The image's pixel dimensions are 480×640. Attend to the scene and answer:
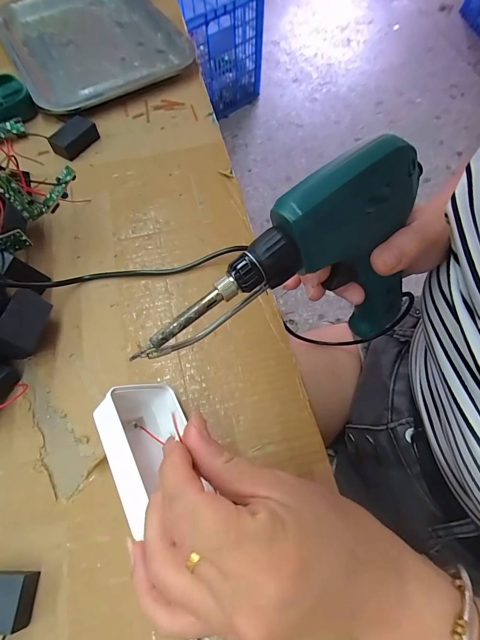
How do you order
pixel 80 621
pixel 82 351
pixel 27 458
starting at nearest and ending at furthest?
pixel 80 621 < pixel 27 458 < pixel 82 351

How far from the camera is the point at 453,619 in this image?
13.9 cm

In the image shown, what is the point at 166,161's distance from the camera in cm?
37.9

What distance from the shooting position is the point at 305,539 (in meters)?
0.123

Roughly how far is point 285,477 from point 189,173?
320 millimetres

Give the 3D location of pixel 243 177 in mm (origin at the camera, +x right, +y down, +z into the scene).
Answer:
(13, -658, 1605)

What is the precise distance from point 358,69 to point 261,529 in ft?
8.252

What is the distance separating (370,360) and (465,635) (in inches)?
10.73

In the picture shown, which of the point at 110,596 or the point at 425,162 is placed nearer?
the point at 110,596

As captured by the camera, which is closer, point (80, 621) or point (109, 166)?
point (80, 621)

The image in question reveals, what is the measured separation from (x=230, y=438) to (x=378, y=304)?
0.501 ft

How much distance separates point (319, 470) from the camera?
0.745ft

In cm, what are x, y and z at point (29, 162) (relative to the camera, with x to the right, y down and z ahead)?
(-23.9, -17.8, 38.1)

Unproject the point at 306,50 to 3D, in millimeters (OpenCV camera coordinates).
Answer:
(400, -1631, 2169)

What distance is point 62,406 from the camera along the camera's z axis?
0.250 m

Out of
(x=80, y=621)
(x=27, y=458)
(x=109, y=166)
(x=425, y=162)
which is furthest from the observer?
(x=425, y=162)

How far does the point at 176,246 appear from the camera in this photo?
1.052 ft

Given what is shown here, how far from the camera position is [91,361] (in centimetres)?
26.7

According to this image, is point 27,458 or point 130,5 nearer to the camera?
point 27,458

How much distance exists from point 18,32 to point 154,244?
18.85 inches

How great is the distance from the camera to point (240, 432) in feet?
0.785

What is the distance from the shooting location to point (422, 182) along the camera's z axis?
1596 mm

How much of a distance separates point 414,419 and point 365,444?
5.4cm
